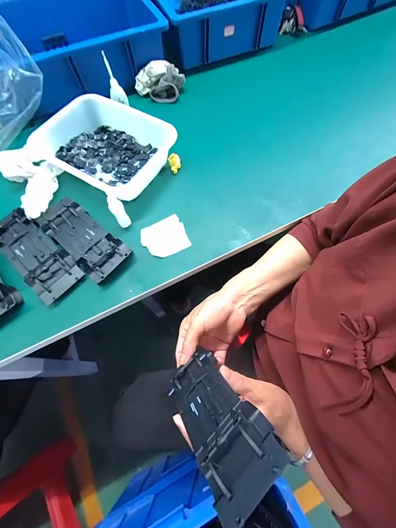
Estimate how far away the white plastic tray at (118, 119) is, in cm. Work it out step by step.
Endpoints: (50, 117), (159, 172)
Real size ≈ 24.3 cm
Size in the image = √((159 − 50)² + (172 − 117)²) = 122 px
Focal length ≈ 230 px
Distance = focal length × real size / size in the image = 230 × 24.3 / 122 = 45.8 cm
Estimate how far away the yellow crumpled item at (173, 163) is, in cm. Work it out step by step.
Endpoints: (171, 153), (176, 173)
Real size ≈ 4.2 cm
Size in the image = √((176 − 171)² + (173 − 153)²) = 21 px
Distance = focal length × real size / size in the image = 230 × 4.2 / 21 = 46.0 cm
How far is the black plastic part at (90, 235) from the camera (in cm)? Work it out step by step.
Endpoints: (53, 205), (115, 269)
Real size ≈ 15.4 cm
Size in the image = √((115 − 53)² + (269 − 205)²) = 89 px
Distance = focal length × real size / size in the image = 230 × 15.4 / 89 = 39.8 cm
